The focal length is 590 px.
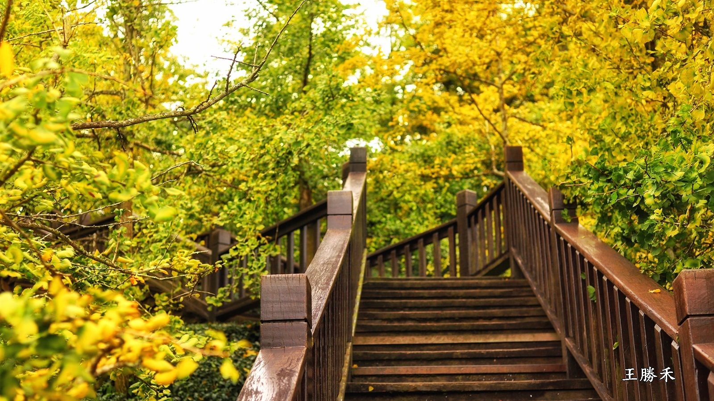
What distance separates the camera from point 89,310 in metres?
2.26

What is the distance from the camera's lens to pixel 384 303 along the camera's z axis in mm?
4996

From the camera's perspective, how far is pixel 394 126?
12.2 metres

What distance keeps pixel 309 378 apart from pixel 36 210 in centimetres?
143

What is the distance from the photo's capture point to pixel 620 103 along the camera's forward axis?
3.53m

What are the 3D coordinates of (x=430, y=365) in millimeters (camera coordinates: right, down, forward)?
(517, 1159, 4180)

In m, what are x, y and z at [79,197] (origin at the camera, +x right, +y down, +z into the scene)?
(-1.51, -0.02, 3.22)

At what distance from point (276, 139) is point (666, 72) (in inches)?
115

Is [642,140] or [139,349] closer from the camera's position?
[139,349]

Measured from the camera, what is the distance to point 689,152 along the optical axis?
256 centimetres

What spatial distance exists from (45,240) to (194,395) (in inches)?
108

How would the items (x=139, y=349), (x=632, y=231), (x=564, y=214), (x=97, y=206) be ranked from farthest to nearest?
1. (x=97, y=206)
2. (x=564, y=214)
3. (x=632, y=231)
4. (x=139, y=349)

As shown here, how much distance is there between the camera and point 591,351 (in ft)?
11.6

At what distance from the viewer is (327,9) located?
7086mm

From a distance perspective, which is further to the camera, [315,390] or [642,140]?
[642,140]

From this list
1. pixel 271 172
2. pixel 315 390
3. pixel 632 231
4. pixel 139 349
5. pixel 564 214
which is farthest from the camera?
pixel 271 172

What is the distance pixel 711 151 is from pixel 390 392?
90.2 inches

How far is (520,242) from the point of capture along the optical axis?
5383 millimetres

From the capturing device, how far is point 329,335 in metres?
2.92

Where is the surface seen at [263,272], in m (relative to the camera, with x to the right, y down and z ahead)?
(-0.81, 0.63, 5.15)

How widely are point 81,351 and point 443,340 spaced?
11.9 feet

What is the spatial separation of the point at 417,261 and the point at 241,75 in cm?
735

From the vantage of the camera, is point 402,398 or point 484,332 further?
point 484,332
